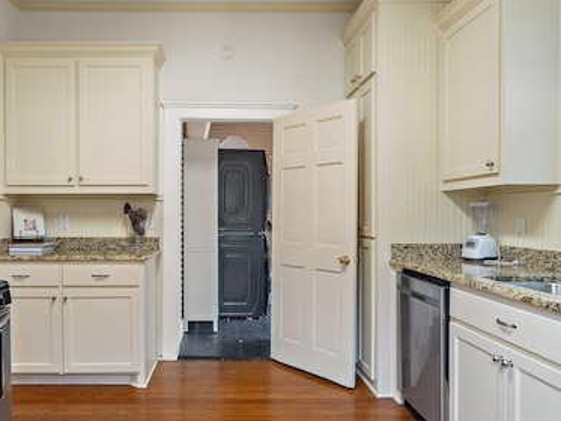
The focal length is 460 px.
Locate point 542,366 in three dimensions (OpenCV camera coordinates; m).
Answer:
(0.89, 0.54, 1.69)

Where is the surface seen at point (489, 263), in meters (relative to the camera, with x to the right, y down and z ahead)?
(1.17, 0.30, 2.76)

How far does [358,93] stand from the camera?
3.40m

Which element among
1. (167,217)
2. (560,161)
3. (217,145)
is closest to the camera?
(560,161)

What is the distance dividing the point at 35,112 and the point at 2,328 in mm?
1912

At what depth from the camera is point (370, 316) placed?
125 inches

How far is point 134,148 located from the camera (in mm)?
3234

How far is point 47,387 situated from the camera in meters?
2.93

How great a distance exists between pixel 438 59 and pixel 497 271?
1412 millimetres

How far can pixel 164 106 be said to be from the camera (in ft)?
11.7

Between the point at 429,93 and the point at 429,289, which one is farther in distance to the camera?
the point at 429,93

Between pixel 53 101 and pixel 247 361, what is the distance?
2.46 meters

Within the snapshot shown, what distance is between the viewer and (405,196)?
3046mm

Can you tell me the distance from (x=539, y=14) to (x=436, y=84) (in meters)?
0.69

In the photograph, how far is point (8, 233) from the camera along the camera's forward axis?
3.23 metres

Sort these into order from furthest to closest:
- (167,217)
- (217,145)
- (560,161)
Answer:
1. (217,145)
2. (167,217)
3. (560,161)

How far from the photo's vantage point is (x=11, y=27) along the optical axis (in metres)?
3.28

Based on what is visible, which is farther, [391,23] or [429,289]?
[391,23]

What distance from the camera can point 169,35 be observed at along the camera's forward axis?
3.56m

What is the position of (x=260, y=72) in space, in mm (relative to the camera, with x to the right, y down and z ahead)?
(-173, -1099, 3668)

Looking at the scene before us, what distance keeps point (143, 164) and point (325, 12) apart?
6.16 ft

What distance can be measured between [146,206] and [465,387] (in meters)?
2.48

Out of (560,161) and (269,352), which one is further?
(269,352)
